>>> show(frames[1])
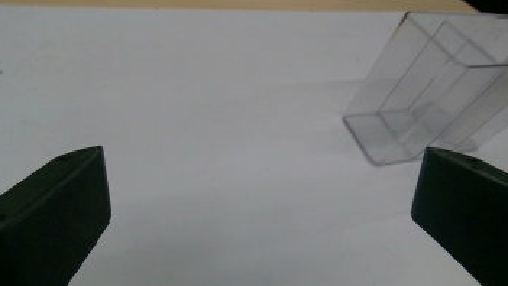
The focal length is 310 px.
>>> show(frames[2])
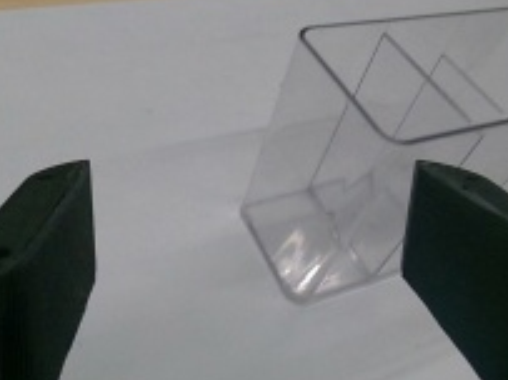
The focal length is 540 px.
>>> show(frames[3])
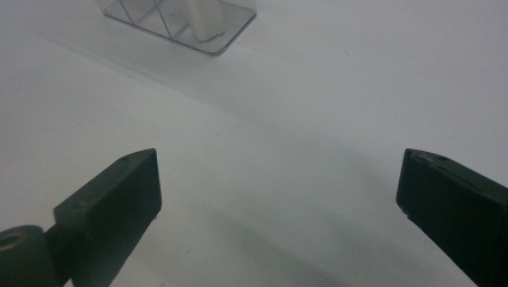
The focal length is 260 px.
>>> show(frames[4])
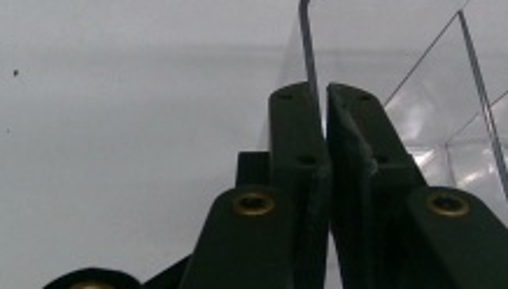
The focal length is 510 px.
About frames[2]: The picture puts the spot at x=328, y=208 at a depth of 7.9 inches.
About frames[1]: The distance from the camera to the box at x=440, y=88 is 8.0 inches.
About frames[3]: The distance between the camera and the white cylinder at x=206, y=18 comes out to 7.1 inches.
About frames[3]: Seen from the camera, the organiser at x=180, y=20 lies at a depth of 7.8 inches.
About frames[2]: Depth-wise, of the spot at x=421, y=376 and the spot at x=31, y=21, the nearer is the spot at x=421, y=376.
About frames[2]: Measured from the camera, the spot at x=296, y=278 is 9.3 inches away.
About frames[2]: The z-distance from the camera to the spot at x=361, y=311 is 9.7 inches.
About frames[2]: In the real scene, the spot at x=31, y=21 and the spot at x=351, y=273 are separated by 9.7 inches, point to point.
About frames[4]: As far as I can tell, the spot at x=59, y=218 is 7.5 inches from the camera.
